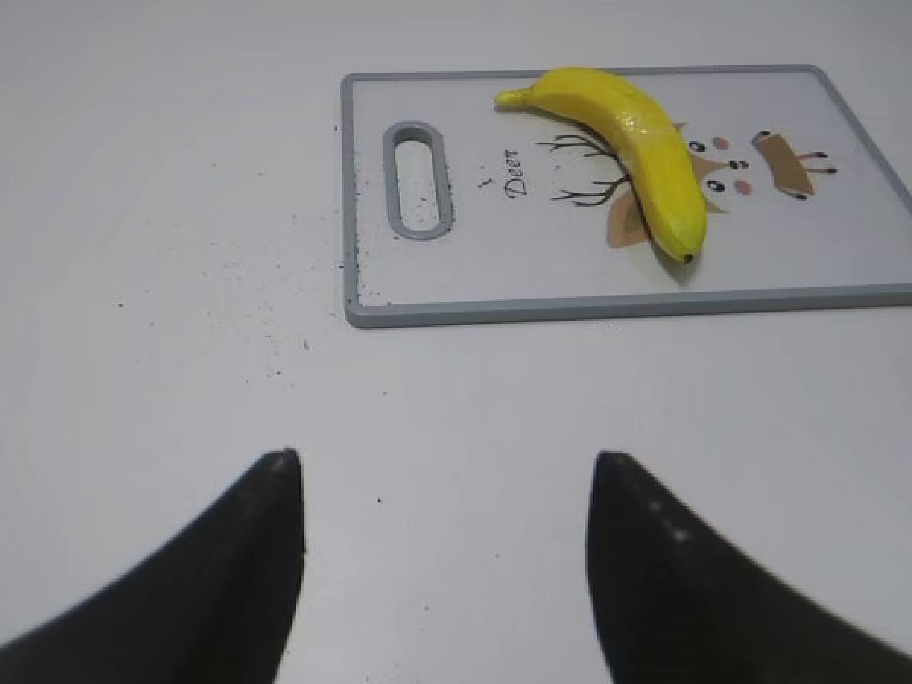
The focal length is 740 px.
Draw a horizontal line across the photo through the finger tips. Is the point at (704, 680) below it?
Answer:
yes
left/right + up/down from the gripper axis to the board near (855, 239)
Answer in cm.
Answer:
right by 24.9, then down by 4.5
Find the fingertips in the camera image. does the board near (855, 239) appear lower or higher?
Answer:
higher
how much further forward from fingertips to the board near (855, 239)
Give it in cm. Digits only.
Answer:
33.7
